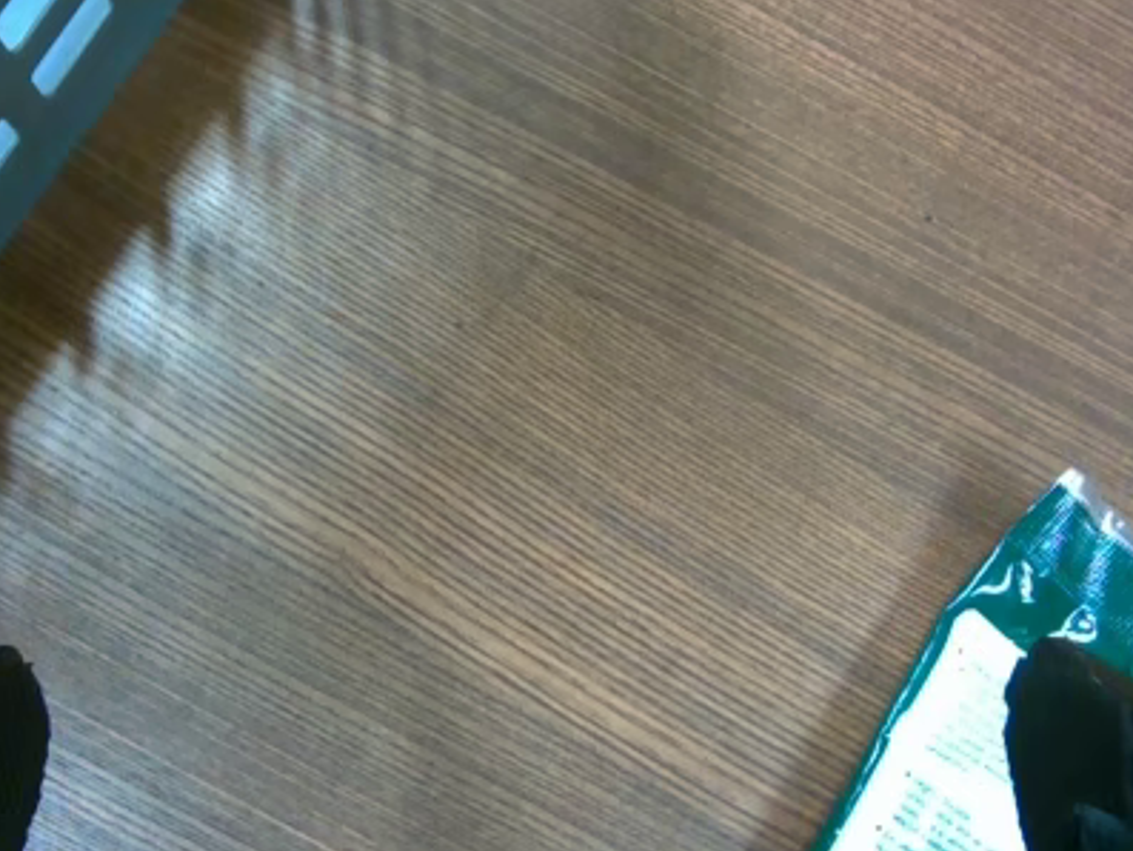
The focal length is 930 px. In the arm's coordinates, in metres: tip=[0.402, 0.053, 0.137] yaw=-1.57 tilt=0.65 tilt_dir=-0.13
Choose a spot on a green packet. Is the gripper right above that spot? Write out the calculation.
Green packet: pixel (1074, 581)
Going straight down, the gripper lands at: (466, 605)
Error right in the picture ≈ 0.164 m
Error up in the picture ≈ 0.006 m
Picture right, in the arm's axes = (cos(yaw), sin(yaw)) = (cos(-1.57), sin(-1.57)) = (0.001, -1.000)
Picture up, in the arm's axes = (-sin(yaw), cos(yaw)) = (1.000, 0.001)
Move = error right * picture right + error up * picture up = 0.164 * (0.001, -1.000) + 0.006 * (1.000, 0.001) = (0.006, -0.164) m
Goal = tip + move = (0.402, 0.053) + (0.006, -0.164) = (0.408, -0.111) m
Distance to move = sqrt(0.006^2 + (-0.164)^2) = 0.164 m
Lined up (within 0.02 m)? 0.164 >= 0.02, so no
